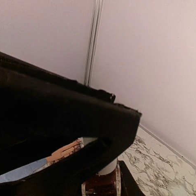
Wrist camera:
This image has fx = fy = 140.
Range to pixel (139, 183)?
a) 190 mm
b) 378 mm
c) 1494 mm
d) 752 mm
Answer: b)
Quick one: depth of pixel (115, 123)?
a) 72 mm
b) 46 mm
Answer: b)
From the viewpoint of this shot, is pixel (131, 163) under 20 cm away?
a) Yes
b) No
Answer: b)
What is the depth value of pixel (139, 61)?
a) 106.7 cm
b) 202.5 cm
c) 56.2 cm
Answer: c)
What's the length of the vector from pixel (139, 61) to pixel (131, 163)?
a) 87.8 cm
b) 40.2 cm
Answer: b)
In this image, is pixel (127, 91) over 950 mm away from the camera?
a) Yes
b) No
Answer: b)
